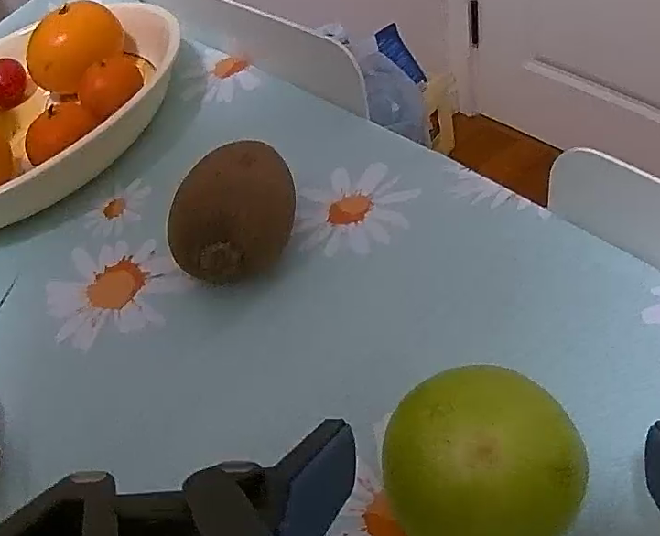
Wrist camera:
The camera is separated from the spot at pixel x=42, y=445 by 22.6 centimeters.
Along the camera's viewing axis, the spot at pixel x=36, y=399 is 24.2 centimeters out.
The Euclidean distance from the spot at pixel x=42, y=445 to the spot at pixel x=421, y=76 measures 133.8 centimeters.
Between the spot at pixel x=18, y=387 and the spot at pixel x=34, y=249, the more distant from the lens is the spot at pixel x=34, y=249.
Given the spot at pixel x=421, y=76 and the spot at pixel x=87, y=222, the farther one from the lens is the spot at pixel x=421, y=76.
